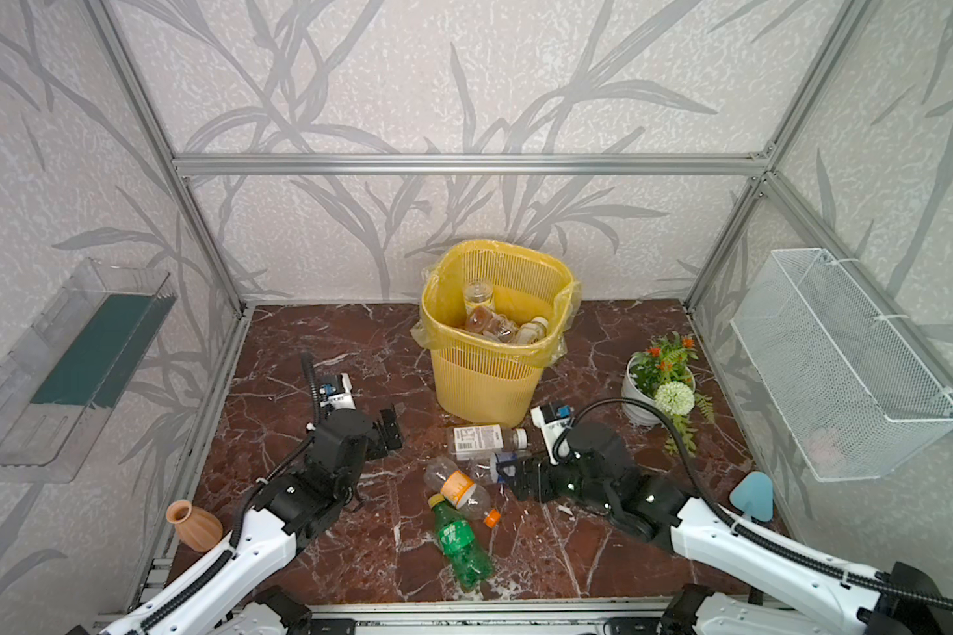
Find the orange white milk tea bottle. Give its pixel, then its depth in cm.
(531, 333), 92.9 cm
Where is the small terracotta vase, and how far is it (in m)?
(192, 523), 0.768 m
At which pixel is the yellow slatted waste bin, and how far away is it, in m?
(482, 378), 0.843 m
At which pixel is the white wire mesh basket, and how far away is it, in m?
(844, 401), 0.789 m
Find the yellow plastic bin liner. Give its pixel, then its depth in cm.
(508, 296), 99.9 cm
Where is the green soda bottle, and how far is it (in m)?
(474, 569), 0.773 m
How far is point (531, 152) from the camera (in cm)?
96.4
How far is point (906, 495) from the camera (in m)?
0.704
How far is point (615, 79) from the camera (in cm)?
86.2
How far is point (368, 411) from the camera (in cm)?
103.3
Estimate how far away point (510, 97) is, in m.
0.885
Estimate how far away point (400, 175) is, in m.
1.000
